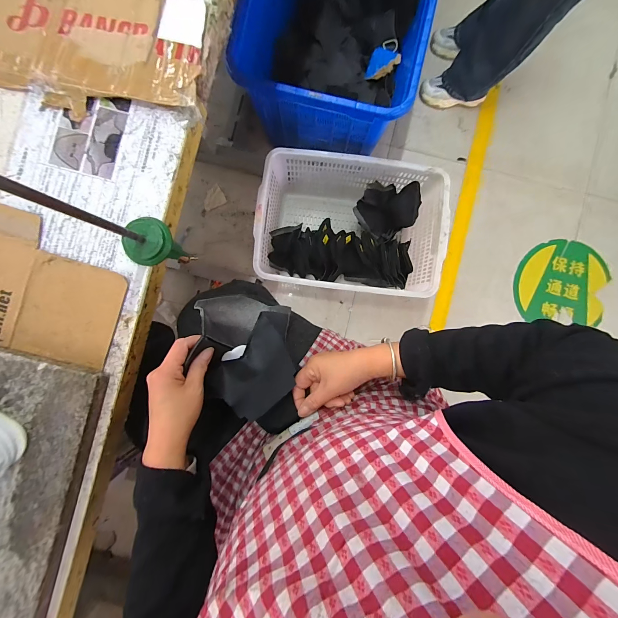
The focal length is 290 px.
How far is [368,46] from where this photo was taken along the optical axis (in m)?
1.010

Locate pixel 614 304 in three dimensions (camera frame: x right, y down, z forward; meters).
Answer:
(1.194, -0.018, 1.127)

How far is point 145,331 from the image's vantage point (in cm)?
40.8

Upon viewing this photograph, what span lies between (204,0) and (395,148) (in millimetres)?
929

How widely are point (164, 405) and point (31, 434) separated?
0.175 metres

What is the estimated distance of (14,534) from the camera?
1.141ft

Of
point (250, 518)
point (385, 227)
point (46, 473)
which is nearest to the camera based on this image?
point (250, 518)

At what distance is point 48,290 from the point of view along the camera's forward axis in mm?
383

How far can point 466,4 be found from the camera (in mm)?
1236

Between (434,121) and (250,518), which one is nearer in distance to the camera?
(250,518)

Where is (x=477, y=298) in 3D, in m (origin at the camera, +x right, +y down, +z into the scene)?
(0.675, -0.042, 1.153)

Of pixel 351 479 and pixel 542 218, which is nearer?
pixel 351 479

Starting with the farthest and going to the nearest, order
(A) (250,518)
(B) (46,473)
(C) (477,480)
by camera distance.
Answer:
(B) (46,473) → (A) (250,518) → (C) (477,480)

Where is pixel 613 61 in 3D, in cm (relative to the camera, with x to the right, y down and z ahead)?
(120.9, -98.0, 114.5)

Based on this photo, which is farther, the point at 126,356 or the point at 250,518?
the point at 126,356

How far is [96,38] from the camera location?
0.376m

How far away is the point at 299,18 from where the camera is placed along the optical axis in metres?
1.022

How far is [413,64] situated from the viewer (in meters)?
0.771

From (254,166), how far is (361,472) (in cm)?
127.0

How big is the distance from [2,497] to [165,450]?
0.737 feet

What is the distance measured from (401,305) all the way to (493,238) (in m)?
0.453

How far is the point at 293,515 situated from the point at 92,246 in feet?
1.317

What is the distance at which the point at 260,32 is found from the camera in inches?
34.44
